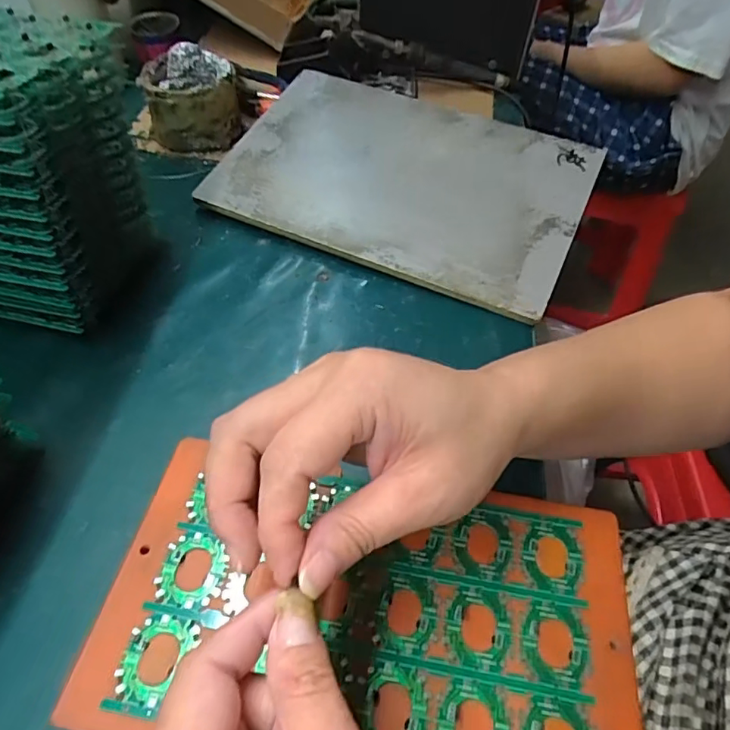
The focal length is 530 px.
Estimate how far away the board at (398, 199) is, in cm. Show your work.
Endpoints: (251, 126), (573, 241)
Actual size ≈ 29.0 cm
Apparent size = √((573 - 251)² + (241 - 126)²) = 342 px
Depth = focal length · actual size / apparent size = 530 · 29.0 / 342 = 44.9 cm
